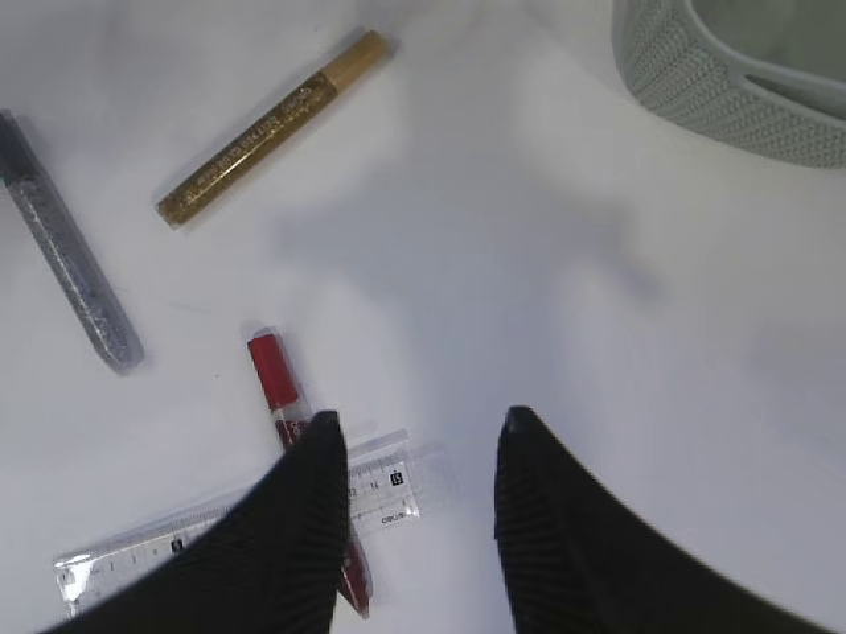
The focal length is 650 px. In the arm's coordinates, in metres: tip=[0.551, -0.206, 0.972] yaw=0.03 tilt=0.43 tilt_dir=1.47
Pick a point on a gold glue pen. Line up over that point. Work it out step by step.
Gold glue pen: at (319, 91)
Going straight down, the gripper lands at: (389, 345)
Offset right in the image ≈ -0.031 m
Offset up in the image ≈ 0.118 m
Image right, in the arm's axes = (cos(yaw), sin(yaw)) = (cos(0.03), sin(0.03)) = (1.000, 0.030)
Image up, in the arm's axes = (-sin(yaw), cos(yaw)) = (-0.030, 1.000)
Move = offset right * image right + offset up * image up = -0.031 * (1.000, 0.030) + 0.118 * (-0.030, 1.000) = (-0.035, 0.117) m
Goal = tip + move = (0.551, -0.206) + (-0.035, 0.117) = (0.516, -0.089) m
Distance to move = sqrt((-0.035)^2 + 0.117^2) = 0.122 m
Lined up before the move (within 0.02 m)? 0.122 >= 0.02, so no
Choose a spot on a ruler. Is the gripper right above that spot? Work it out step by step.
Ruler: at (98, 571)
Going straight down, the gripper lands at: (389, 345)
Offset right in the image ≈ -0.128 m
Offset up in the image ≈ -0.097 m
Image right, in the arm's axes = (cos(yaw), sin(yaw)) = (cos(0.03), sin(0.03)) = (1.000, 0.030)
Image up, in the arm's axes = (-sin(yaw), cos(yaw)) = (-0.030, 1.000)
Move = offset right * image right + offset up * image up = -0.128 * (1.000, 0.030) + (-0.097) * (-0.030, 1.000) = (-0.125, -0.101) m
Goal = tip + move = (0.551, -0.206) + (-0.125, -0.101) = (0.426, -0.307) m
Distance to move = sqrt((-0.125)^2 + (-0.101)^2) = 0.161 m
Lined up (within 0.02 m)? 0.161 >= 0.02, so no
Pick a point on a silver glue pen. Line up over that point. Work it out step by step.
Silver glue pen: at (54, 230)
Going straight down, the gripper lands at: (389, 345)
Offset right in the image ≈ -0.147 m
Offset up in the image ≈ 0.053 m
Image right, in the arm's axes = (cos(yaw), sin(yaw)) = (cos(0.03), sin(0.03)) = (1.000, 0.030)
Image up, in the arm's axes = (-sin(yaw), cos(yaw)) = (-0.030, 1.000)
Move = offset right * image right + offset up * image up = -0.147 * (1.000, 0.030) + 0.053 * (-0.030, 1.000) = (-0.149, 0.049) m
Goal = tip + move = (0.551, -0.206) + (-0.149, 0.049) = (0.402, -0.157) m
Distance to move = sqrt((-0.149)^2 + 0.049^2) = 0.157 m
Lined up before the move (within 0.02 m)? 0.157 >= 0.02, so no
